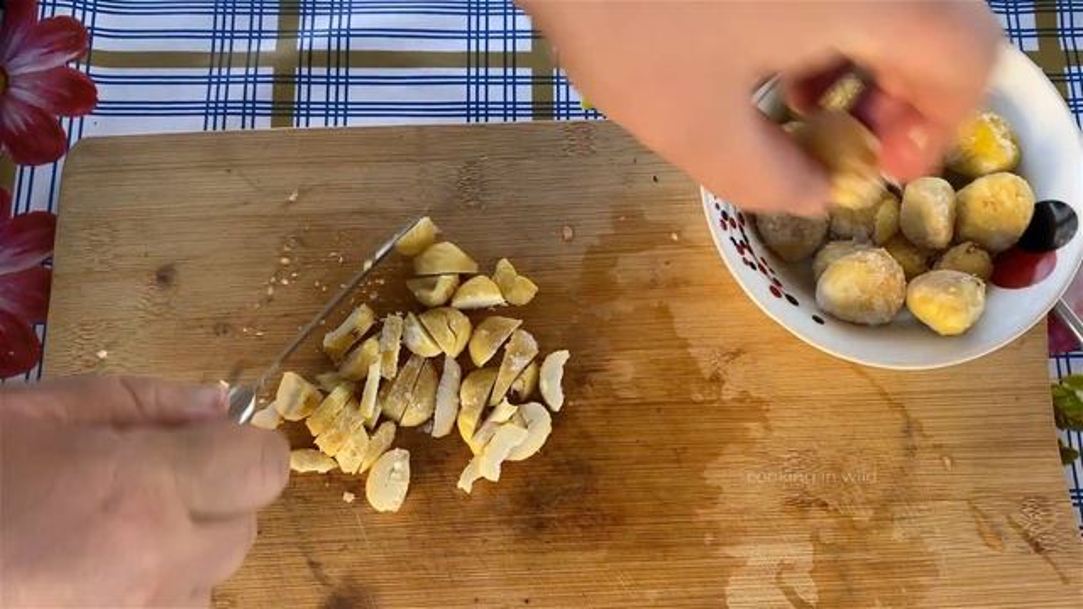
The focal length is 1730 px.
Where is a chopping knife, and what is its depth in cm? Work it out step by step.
Position in the image: (256, 388)
Opposite edges: (229, 415), (413, 219)
Apparent size = √((413 - 229)² + (415 - 219)²) = 269 px
Physical size ≈ 10.5 cm
Distance from the camera = focal length · physical size / apparent size = 1730 · 10.5 / 269 = 67.5 cm
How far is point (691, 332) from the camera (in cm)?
69.4
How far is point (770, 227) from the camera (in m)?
0.67
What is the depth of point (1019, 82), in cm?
66.5
